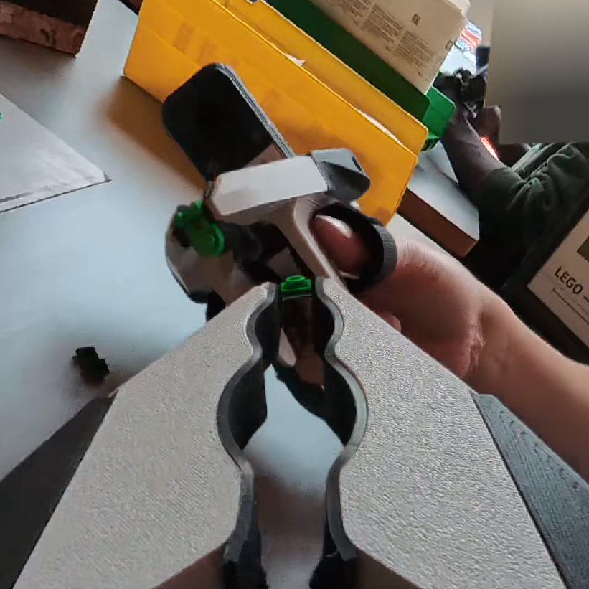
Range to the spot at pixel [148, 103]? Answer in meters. I'd estimate 0.549 meters.
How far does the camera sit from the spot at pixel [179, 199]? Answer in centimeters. The spot at pixel [179, 199] sits about 43.4 centimeters away.
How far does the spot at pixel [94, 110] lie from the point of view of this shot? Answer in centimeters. Roughly 46.5 centimeters.
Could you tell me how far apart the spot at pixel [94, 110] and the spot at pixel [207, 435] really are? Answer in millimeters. Best guess: 435 millimeters.
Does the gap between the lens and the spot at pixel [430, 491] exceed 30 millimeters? yes
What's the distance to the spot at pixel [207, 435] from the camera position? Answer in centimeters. Looks like 8.7 centimeters.
